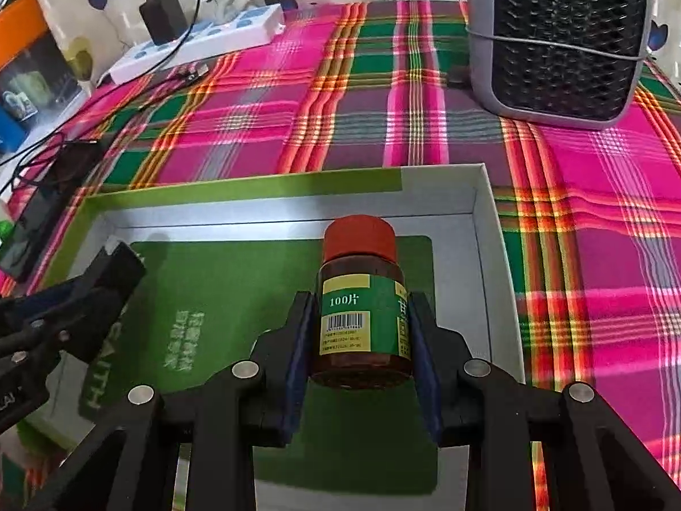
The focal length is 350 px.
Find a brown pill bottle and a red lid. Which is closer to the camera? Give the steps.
Brown pill bottle: pixel (363, 329), depth ≈ 9.5 cm
Red lid: pixel (357, 234), depth ≈ 11.9 cm
Comparison: 9.5 < 11.9
Closer: brown pill bottle
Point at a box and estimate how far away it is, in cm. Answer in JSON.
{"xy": [227, 252], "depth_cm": 17.9}
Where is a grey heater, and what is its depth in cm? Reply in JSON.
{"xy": [560, 14], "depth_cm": 14.4}
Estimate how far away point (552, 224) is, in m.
0.161
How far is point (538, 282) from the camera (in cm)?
14.5
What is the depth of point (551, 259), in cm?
15.0
